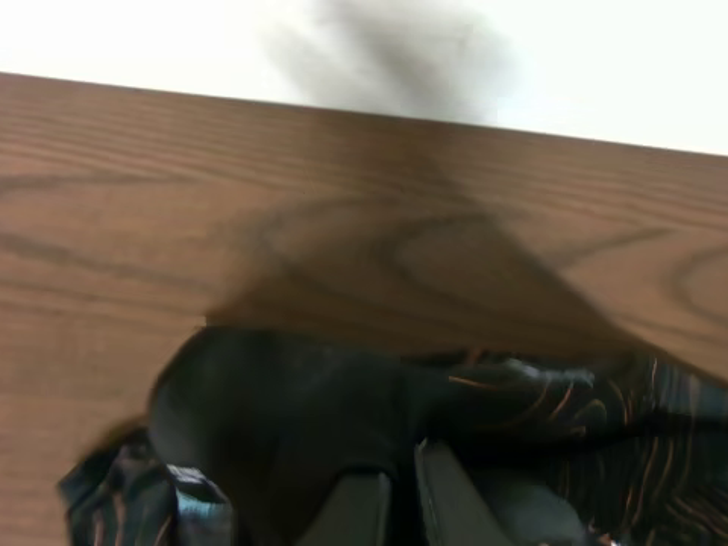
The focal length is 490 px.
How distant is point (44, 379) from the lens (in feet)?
0.993

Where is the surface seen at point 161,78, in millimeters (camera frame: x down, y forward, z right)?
(-131, 342, -135)

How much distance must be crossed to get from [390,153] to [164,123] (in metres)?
0.156

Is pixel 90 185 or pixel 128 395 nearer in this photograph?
pixel 128 395

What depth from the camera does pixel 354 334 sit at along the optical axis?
312 millimetres

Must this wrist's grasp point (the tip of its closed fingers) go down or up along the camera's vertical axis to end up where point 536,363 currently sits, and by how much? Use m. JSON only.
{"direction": "down", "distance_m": 0.024}

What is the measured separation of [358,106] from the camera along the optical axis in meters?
0.348

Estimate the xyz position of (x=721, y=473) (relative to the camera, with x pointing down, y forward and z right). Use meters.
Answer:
(0.129, 0.294, 0.228)

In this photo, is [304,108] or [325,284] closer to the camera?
[325,284]

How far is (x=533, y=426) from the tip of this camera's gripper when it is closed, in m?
0.235

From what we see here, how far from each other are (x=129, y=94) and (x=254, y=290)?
0.548 feet

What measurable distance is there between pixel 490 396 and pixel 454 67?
204 mm

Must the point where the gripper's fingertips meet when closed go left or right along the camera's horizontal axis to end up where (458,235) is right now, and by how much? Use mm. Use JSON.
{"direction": "right", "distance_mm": 58}

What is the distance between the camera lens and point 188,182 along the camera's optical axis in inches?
13.25

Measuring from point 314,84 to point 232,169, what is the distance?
0.259ft

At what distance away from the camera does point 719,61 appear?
10.40 inches

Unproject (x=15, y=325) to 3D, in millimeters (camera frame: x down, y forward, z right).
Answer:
(31, 311, -208)

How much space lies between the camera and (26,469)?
0.290 m

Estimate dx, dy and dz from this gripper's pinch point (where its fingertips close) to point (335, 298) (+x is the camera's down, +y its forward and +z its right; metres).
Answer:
(-0.018, 0.223, -0.024)

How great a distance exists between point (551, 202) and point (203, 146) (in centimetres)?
24.3

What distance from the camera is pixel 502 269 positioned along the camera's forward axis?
0.324 metres

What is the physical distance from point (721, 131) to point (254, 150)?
326 mm

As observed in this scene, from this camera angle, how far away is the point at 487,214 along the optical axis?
334mm

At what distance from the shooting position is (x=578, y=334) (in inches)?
12.32

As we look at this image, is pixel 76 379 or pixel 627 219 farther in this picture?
pixel 627 219
